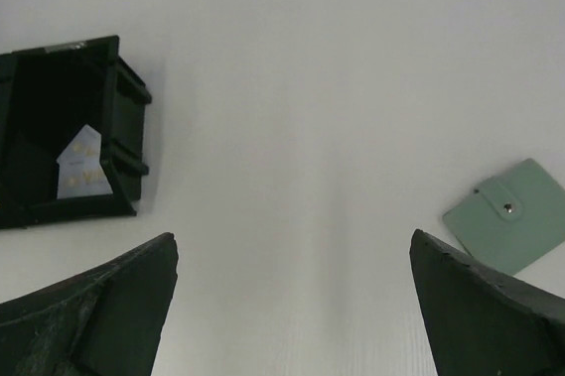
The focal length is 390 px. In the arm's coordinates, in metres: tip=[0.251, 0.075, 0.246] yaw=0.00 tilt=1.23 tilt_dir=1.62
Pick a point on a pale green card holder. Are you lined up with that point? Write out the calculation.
Pale green card holder: pixel (516, 216)
Where the gripper would land if it went straight down: (332, 295)
Gap right in the image ≈ 0.174 m
Gap up in the image ≈ 0.068 m
Image right, in the arm's axes = (cos(yaw), sin(yaw)) = (cos(0.00), sin(0.00)) = (1.000, 0.000)
Image up, in the arm's axes = (-sin(yaw), cos(yaw)) = (0.000, 1.000)
Move = gap right × image right + gap up × image up = 0.174 × (1.000, 0.000) + 0.068 × (0.000, 1.000) = (0.174, 0.068) m
Goal = tip + move = (0.251, 0.075) + (0.174, 0.068) = (0.425, 0.143) m
Length of the move = √(0.174² + 0.068²) = 0.187 m
Lined up (within 0.02 m)? 0.187 ≥ 0.02, so no
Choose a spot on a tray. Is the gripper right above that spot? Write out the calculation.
Tray: pixel (129, 145)
Where the gripper would land if it went straight down: (332, 295)
Gap right in the image ≈ -0.198 m
Gap up in the image ≈ 0.143 m
Image right, in the arm's axes = (cos(yaw), sin(yaw)) = (cos(0.00), sin(0.00)) = (1.000, 0.000)
Image up, in the arm's axes = (-sin(yaw), cos(yaw)) = (0.000, 1.000)
Move = gap right × image right + gap up × image up = -0.198 × (1.000, 0.000) + 0.143 × (0.000, 1.000) = (-0.198, 0.143) m
Goal = tip + move = (0.251, 0.075) + (-0.198, 0.143) = (0.053, 0.218) m
Length of the move = √((-0.198)² + 0.143²) = 0.244 m
Lined up (within 0.02 m)? 0.244 ≥ 0.02, so no
